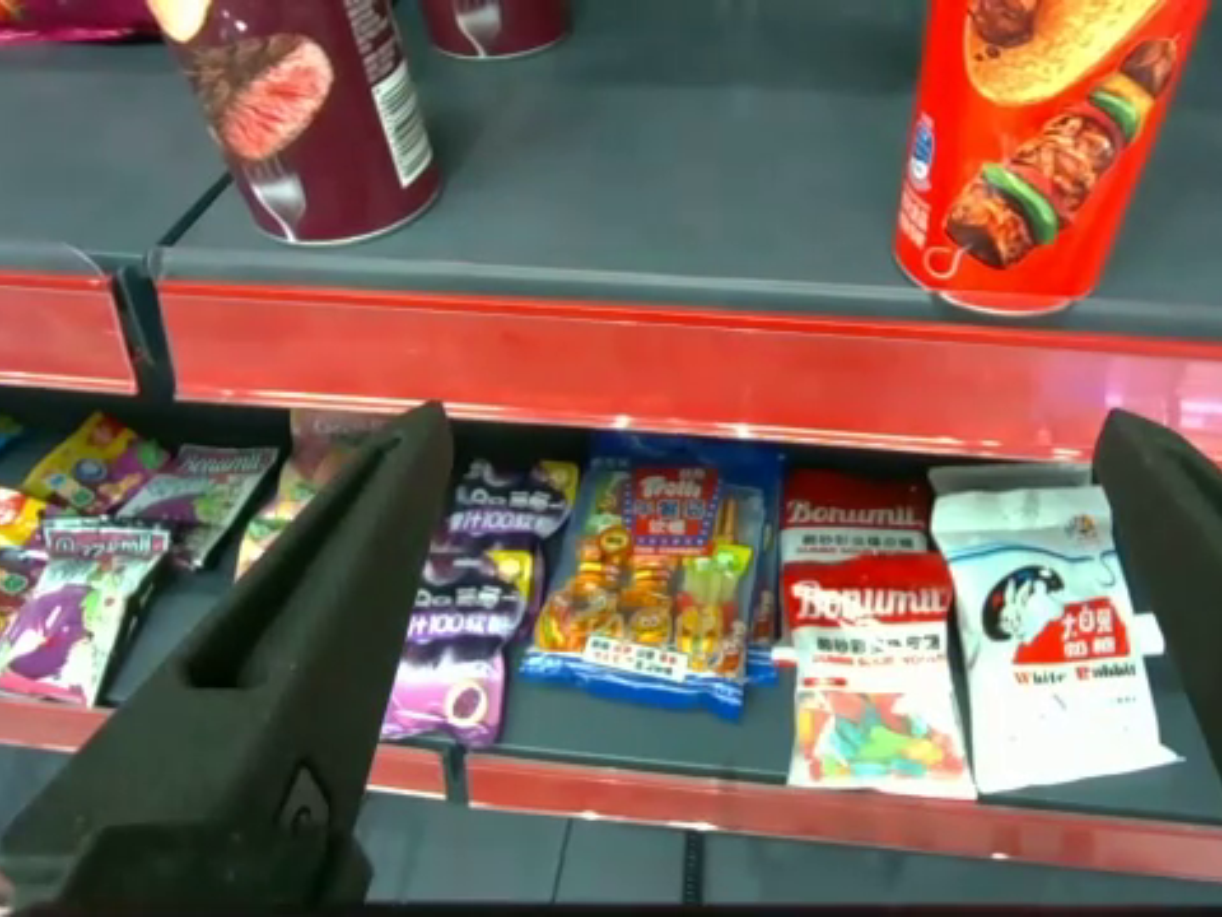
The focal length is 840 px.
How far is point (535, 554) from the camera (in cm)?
65.5
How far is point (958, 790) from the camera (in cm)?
56.1
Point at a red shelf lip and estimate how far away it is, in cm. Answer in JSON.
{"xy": [925, 826], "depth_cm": 57.0}
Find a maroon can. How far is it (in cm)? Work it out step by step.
Pixel: (296, 64)
Edge pixels: (212, 133), (409, 72)
Size in the image = sqrt((409 - 212)**2 + (133 - 72)**2) = 206 px
True size ~ 6.3 cm
Distance = focal length * true size / size in the image = 840 * 6.3 / 206 = 25.7 cm
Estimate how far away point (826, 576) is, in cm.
61.7
